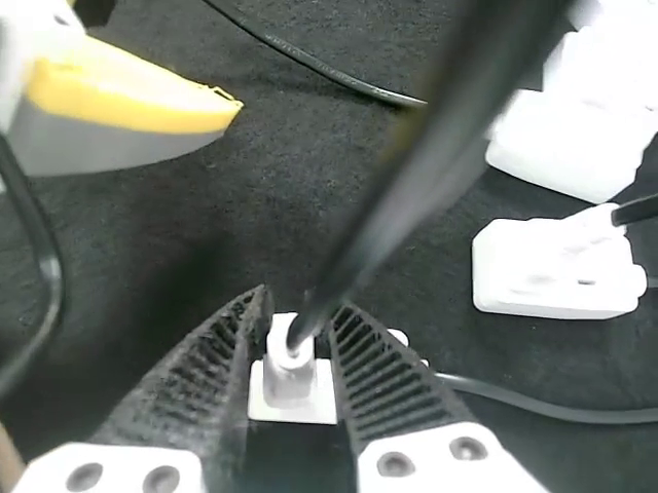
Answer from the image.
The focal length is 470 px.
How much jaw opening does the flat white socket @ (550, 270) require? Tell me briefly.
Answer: The width of the flat white socket @ (550, 270) is 3.5 cm.
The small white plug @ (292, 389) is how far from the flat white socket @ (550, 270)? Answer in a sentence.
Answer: The straight-line distance between the flat white socket @ (550, 270) and the small white plug @ (292, 389) is 8.4 cm.
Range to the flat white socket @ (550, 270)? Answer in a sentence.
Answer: The camera is separated from the flat white socket @ (550, 270) by 14.1 cm.
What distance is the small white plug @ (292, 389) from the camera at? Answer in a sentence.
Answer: The small white plug @ (292, 389) has a depth from the camera of 12.3 cm.
